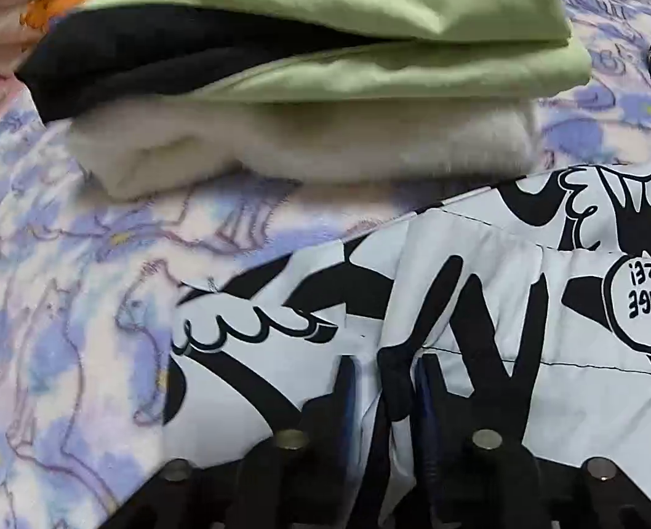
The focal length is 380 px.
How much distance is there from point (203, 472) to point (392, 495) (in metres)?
0.05

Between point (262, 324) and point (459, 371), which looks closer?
point (459, 371)

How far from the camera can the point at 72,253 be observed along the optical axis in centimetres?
19.5

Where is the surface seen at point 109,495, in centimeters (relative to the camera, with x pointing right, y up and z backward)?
(-9.4, -9.3, -11.7)

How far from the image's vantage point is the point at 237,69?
13.4cm

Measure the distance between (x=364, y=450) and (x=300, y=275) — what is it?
61 mm

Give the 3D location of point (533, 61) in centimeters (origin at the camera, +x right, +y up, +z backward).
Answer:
(6.9, 7.2, -10.3)

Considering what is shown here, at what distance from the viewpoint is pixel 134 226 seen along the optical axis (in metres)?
0.20

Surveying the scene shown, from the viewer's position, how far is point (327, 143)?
15.3cm

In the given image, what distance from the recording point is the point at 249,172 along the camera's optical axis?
196mm

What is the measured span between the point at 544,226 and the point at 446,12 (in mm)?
82

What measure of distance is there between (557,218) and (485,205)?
0.03 meters

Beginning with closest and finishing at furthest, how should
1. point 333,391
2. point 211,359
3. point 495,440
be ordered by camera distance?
point 495,440, point 333,391, point 211,359

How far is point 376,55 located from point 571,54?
71 mm

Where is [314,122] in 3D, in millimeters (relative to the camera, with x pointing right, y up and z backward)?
(-6, 59, -151)

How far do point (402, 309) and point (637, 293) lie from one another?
8.2cm

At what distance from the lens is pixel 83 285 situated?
0.587ft

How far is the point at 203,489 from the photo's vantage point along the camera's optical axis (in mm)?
69

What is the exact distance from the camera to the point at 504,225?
0.385 feet

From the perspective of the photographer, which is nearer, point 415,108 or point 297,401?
point 297,401

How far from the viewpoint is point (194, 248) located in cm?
17.5

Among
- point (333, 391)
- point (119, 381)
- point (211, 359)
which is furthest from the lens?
point (119, 381)

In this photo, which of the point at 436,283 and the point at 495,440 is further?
the point at 436,283
